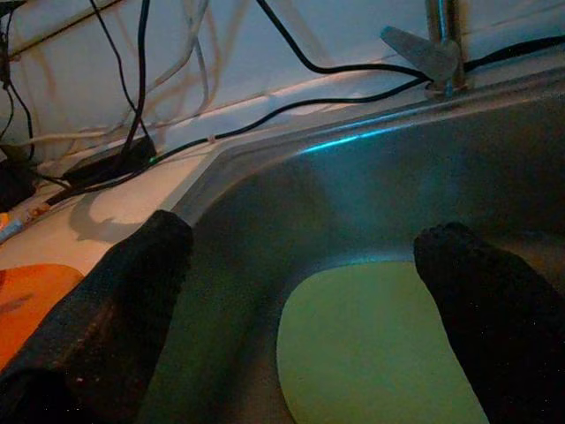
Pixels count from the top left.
Question: Which one is more in the foreground, the spot at (241,65) or the spot at (180,199)? Answer in a sentence.
Answer: In the depth comparison of the spot at (241,65) and the spot at (180,199), the closer one is the spot at (180,199).

Question: Camera-to-spot at (343,61) range? Answer in a sentence.
Answer: From where the picture was taken, the spot at (343,61) is about 40.1 cm away.

Question: Which sits further from the lens, the spot at (466,281) or the spot at (99,149)? Answer in a sentence.
Answer: In terms of distance to the camera, between the spot at (99,149) and the spot at (466,281) the larger belongs to the spot at (99,149).

Question: Find the distance between the spot at (99,149) and the spot at (53,189). Answer in a sentence.
Answer: The spot at (99,149) and the spot at (53,189) sit about 12.0 cm from each other.

Question: distance from camera to the spot at (53,189)? Answer in a sentence.
Answer: The z-distance from the camera to the spot at (53,189) is 59.3 cm.

Question: 46 cm — is the spot at (437,410) closer than that to the camera?
Answer: Yes.

Question: how far apart the spot at (180,199) and the spot at (241,65)
Answer in a sentence.
Answer: The spot at (180,199) and the spot at (241,65) sit about 19.1 cm from each other.

Question: Between the spot at (437,410) and the spot at (466,281), what's the distance? Answer in a sentence.
Answer: The Euclidean distance from the spot at (437,410) to the spot at (466,281) measures 24.5 cm.

